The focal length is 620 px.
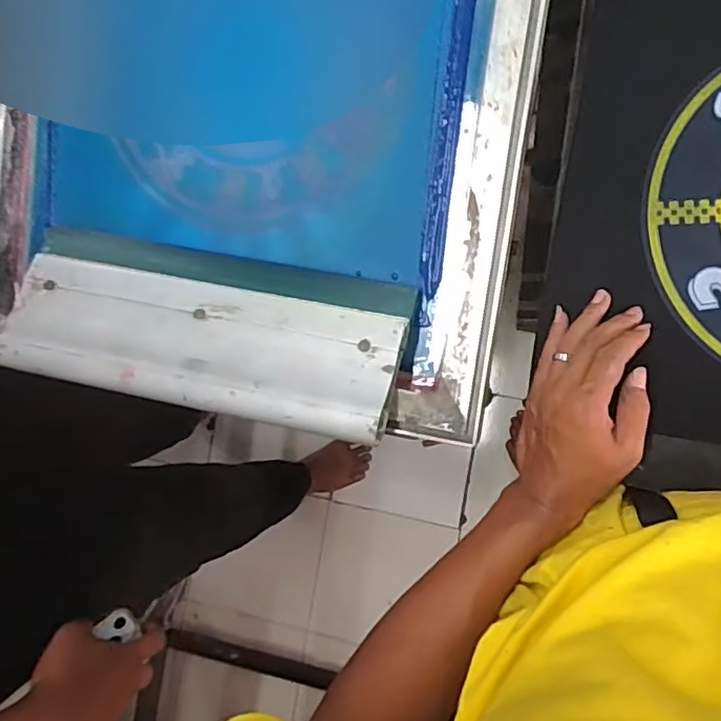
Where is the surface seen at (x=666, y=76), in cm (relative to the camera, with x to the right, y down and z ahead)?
(25.3, -23.3, 46.1)

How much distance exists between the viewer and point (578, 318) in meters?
0.447

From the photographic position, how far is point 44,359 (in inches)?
21.32

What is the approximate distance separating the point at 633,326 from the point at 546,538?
0.165 meters

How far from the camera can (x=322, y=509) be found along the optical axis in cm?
156.2

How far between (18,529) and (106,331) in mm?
327

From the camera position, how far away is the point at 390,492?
1.524 meters

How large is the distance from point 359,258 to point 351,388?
11.1 cm

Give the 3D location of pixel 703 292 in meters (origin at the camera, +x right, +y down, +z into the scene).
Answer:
(0.262, -0.052, 0.429)

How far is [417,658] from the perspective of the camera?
41.5 cm

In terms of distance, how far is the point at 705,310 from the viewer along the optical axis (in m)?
0.430

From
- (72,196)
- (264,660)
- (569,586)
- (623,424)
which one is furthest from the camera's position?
(264,660)

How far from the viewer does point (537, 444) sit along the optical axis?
0.436 meters

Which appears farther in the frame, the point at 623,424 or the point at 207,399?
the point at 207,399

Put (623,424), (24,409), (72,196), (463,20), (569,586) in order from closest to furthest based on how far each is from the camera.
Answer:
(569,586) < (623,424) < (463,20) < (72,196) < (24,409)

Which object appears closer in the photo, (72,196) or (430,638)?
(430,638)

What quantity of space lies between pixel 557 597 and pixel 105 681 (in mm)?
520

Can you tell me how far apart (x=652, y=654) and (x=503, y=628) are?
4.59 inches

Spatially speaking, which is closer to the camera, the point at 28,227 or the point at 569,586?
the point at 569,586

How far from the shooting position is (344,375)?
0.472 meters

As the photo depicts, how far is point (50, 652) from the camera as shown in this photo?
0.663 meters

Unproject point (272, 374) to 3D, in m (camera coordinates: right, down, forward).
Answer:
(-0.061, 0.009, 0.488)

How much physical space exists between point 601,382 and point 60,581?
2.271 ft
